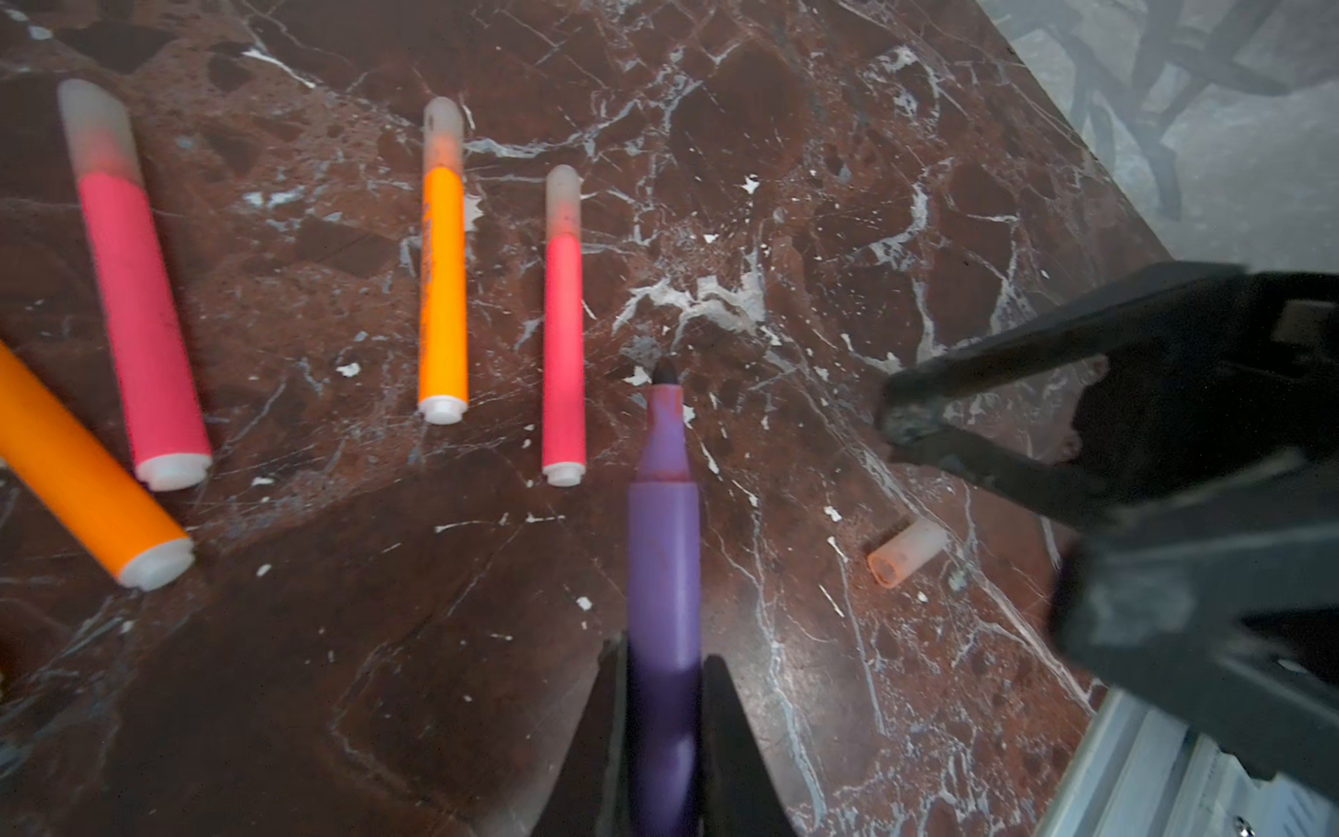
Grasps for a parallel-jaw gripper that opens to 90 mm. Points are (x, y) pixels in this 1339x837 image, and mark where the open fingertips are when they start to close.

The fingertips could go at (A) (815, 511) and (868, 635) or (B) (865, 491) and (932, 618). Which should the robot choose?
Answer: B

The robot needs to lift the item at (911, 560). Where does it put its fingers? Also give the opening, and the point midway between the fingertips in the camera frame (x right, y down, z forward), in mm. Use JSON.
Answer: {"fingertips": [[883, 511], [924, 589]], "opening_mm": 36, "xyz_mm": [109, 58, 218]}

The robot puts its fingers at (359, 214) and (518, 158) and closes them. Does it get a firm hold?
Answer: Yes

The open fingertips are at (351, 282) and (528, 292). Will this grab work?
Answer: Yes

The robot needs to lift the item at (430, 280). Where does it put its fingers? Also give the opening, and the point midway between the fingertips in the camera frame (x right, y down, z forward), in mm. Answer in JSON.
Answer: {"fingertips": [[392, 251], [494, 259]], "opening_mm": 37, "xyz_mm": [-90, -60, 189]}

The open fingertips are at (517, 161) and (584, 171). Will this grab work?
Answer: No

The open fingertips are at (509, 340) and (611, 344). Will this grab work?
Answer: Yes

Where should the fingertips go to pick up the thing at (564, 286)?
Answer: [[515, 314], [606, 324]]

